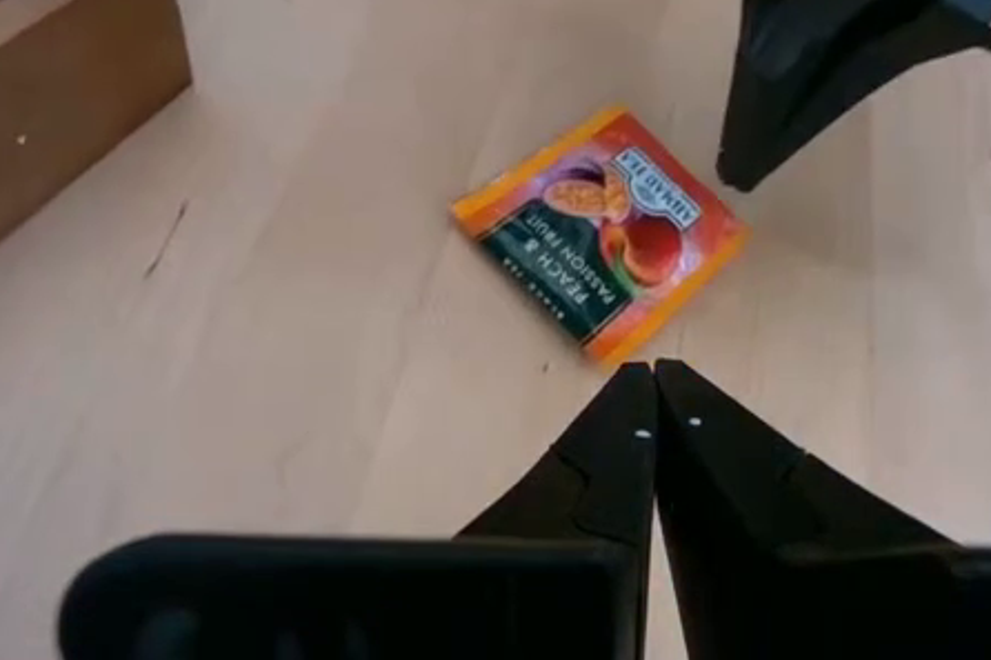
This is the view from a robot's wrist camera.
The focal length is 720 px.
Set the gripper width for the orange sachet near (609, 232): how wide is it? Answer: 6.3 cm
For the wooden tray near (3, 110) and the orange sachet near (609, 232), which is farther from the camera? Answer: the orange sachet
